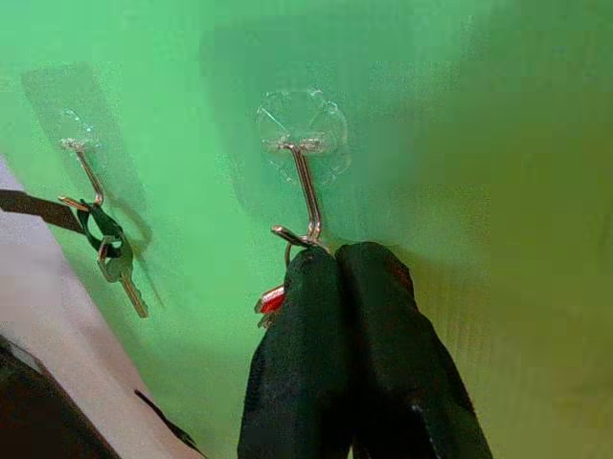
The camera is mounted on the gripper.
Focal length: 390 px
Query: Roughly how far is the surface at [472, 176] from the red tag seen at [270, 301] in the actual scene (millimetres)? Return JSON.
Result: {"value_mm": 62}
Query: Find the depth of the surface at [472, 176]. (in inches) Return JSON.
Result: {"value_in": 3.1}
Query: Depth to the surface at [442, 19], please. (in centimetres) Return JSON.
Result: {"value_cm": 6.7}
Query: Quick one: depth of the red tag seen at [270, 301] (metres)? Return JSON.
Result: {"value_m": 0.108}
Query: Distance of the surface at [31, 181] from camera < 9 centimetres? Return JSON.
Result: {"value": false}
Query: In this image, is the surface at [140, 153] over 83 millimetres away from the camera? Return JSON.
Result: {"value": true}
